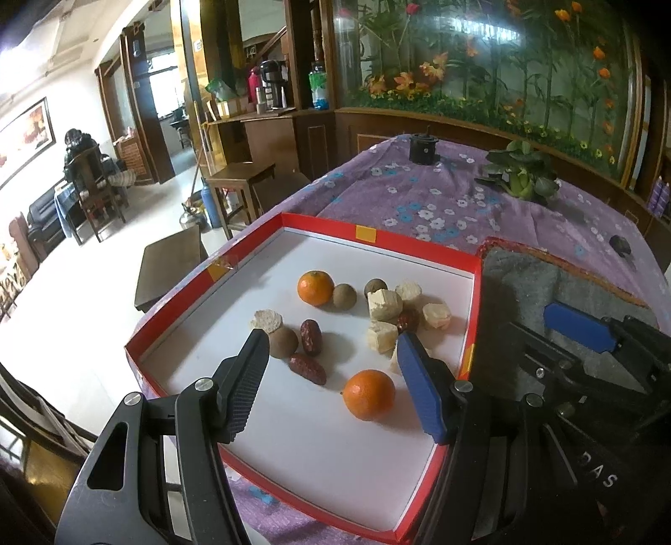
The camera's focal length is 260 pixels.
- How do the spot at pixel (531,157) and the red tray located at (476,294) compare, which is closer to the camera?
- The red tray located at (476,294)
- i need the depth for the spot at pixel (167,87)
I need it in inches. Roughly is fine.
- 104 inches
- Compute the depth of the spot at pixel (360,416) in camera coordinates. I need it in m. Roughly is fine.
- 0.14 metres
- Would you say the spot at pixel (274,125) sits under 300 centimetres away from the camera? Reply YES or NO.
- YES
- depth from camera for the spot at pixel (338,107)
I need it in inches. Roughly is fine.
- 51 inches
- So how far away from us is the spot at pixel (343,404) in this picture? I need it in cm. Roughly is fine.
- 17 centimetres
